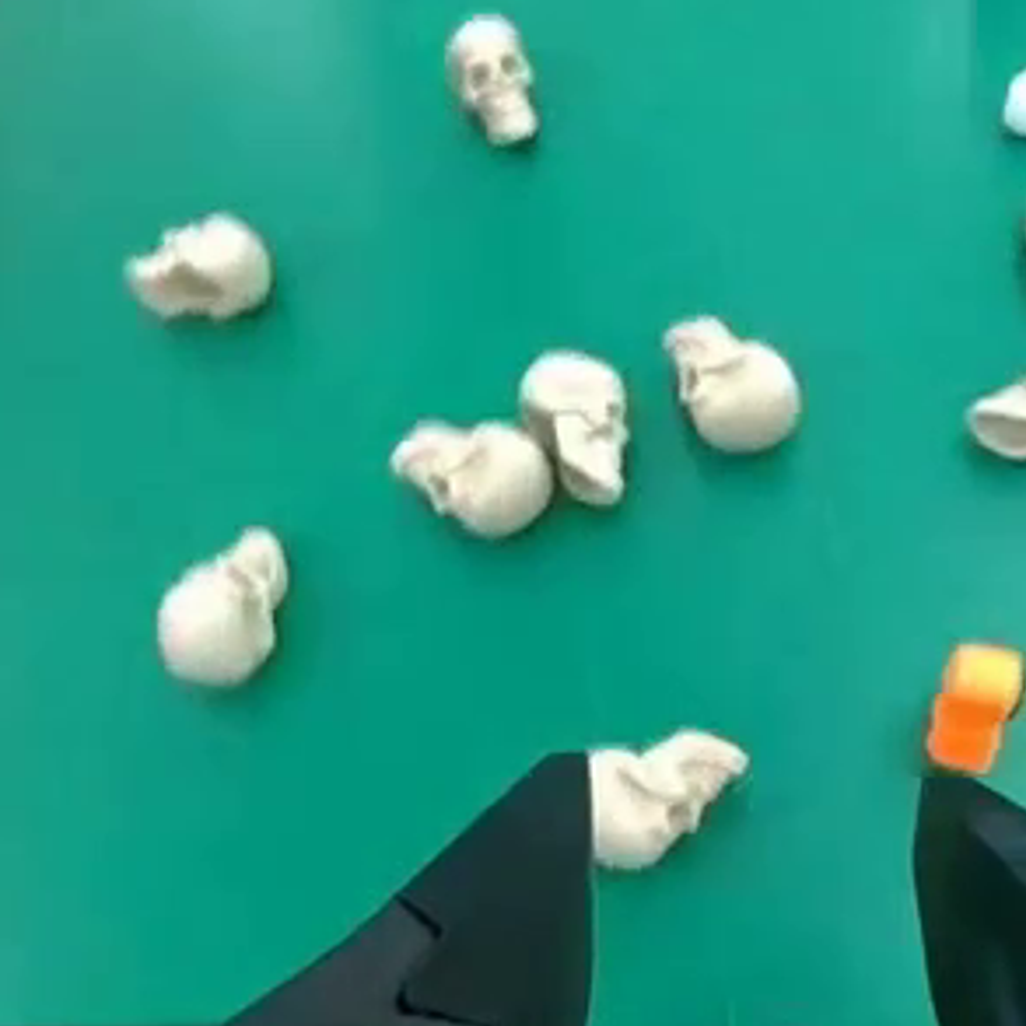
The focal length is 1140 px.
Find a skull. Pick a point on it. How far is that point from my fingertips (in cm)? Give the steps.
Where the fingertips would meet: at (760, 821), depth ~ 10.9 cm
Skull: at (660, 796), depth ~ 19.8 cm
Forward = object depth - fingertip depth = 19.8 - 10.9 = 8.9 cm
Right of the fingertips ~ -0.9 cm
Down from the fingertips ~ 1.1 cm
Total distance = sqrt(forward**2 + right**2 + down**2) = sqrt(8.9**2 + (-0.9)**2 + 1.1**2) = 9.0 cm
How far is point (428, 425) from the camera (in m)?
0.254
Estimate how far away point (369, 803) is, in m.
0.220
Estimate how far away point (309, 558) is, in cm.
24.3
